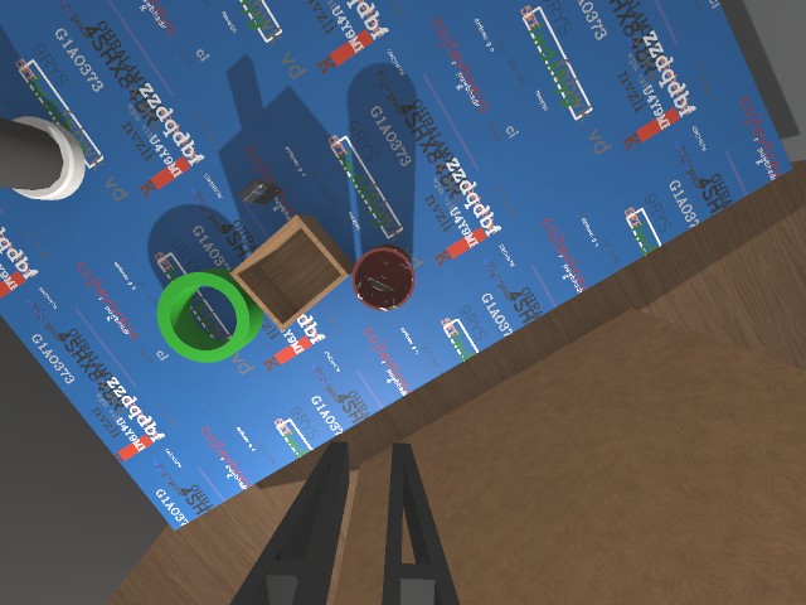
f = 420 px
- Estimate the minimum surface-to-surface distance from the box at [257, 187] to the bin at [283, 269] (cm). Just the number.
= 4.5
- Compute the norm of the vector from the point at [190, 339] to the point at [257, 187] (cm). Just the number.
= 20.4
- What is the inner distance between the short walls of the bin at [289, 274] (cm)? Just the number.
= 8.4
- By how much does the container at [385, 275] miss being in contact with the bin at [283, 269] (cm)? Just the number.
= 0.6
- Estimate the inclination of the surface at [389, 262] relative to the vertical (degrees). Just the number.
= 90
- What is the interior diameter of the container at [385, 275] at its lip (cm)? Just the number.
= 5.6
